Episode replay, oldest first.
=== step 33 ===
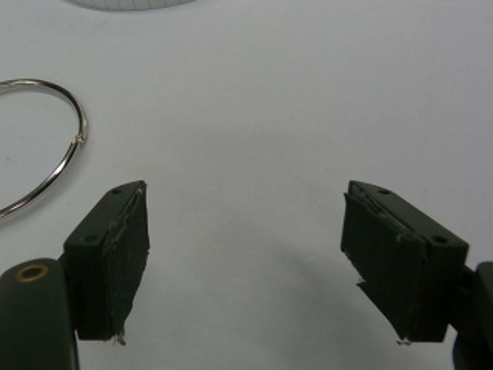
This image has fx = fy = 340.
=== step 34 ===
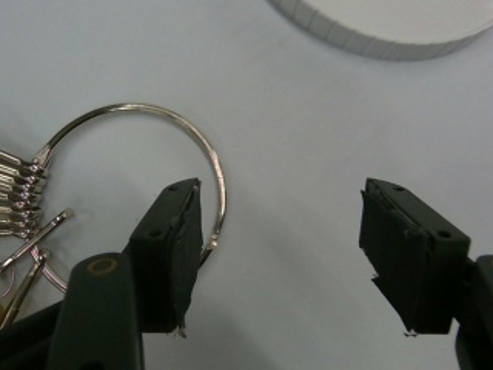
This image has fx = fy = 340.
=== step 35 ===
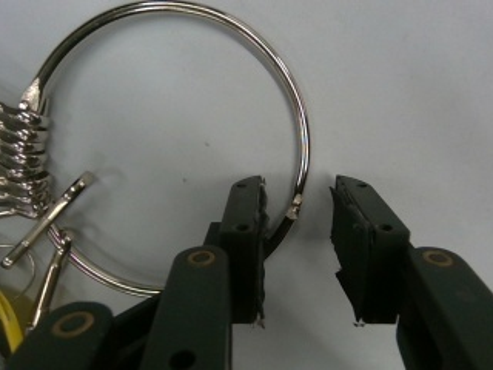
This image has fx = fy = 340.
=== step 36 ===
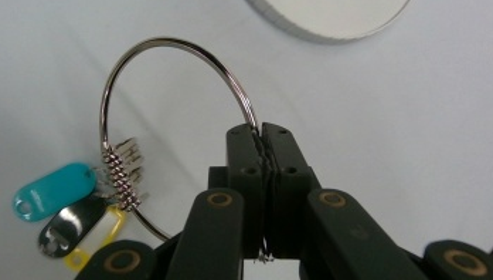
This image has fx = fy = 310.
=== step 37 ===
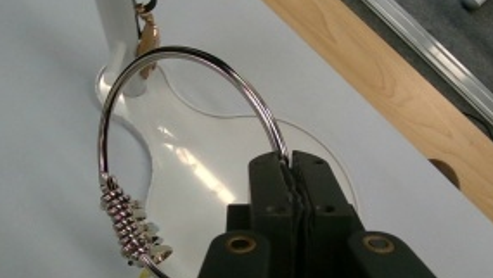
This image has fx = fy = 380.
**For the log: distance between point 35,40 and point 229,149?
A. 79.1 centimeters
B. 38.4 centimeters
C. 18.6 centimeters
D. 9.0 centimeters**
C. 18.6 centimeters

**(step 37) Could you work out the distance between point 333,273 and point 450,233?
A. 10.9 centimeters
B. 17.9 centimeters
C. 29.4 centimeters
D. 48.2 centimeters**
C. 29.4 centimeters

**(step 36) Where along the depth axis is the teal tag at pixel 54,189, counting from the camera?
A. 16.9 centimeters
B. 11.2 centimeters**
A. 16.9 centimeters

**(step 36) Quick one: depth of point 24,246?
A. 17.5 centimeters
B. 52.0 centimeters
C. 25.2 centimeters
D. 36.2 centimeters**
A. 17.5 centimeters

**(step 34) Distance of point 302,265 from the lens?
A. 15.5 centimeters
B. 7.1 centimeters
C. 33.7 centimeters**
A. 15.5 centimeters

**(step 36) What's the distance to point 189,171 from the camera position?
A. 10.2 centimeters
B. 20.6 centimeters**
B. 20.6 centimeters

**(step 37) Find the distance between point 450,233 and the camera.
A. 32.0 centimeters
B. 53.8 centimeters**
A. 32.0 centimeters

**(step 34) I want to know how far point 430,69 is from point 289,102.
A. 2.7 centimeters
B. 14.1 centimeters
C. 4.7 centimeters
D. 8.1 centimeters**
D. 8.1 centimeters

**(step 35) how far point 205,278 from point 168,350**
1.6 centimeters

